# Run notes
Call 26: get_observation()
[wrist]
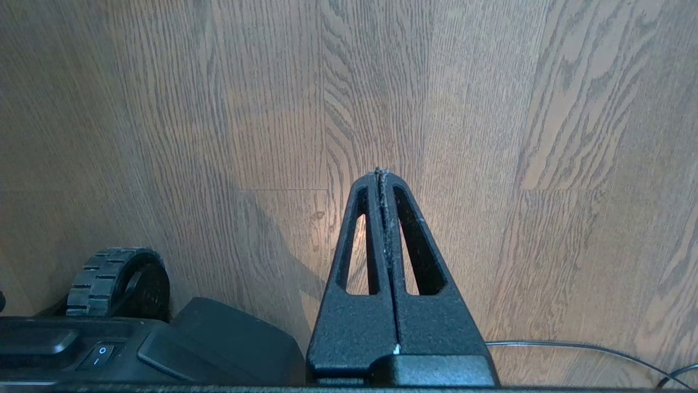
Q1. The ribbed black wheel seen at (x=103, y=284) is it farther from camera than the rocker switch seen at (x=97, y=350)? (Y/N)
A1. Y

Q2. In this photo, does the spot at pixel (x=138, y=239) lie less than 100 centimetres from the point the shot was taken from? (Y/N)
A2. Y

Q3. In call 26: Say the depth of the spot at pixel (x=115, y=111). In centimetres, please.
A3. 44.5

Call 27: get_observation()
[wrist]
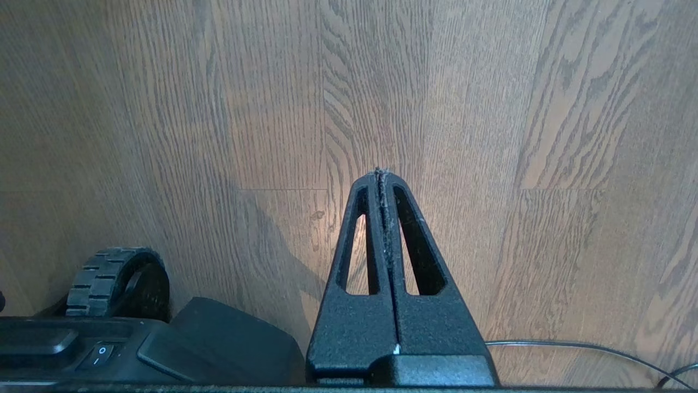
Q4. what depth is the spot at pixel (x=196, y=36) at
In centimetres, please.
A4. 40.4

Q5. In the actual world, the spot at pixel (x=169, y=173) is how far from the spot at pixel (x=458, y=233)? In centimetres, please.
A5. 40.7

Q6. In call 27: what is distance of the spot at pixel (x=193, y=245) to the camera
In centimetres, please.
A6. 52.3

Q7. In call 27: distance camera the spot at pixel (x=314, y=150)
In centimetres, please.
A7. 45.5

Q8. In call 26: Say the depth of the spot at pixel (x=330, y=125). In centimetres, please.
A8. 44.1

